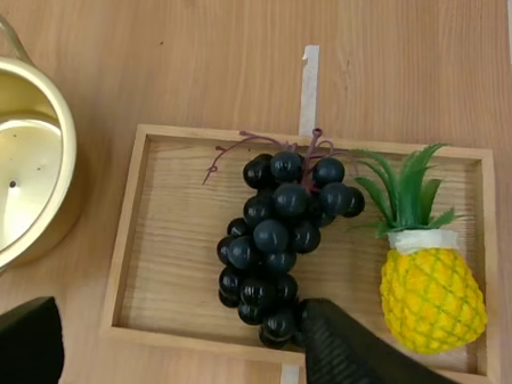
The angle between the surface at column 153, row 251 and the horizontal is 0 deg.
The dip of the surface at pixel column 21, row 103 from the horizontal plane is 77 deg.
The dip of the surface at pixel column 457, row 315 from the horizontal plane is 14 deg.
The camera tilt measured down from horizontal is 74 deg.
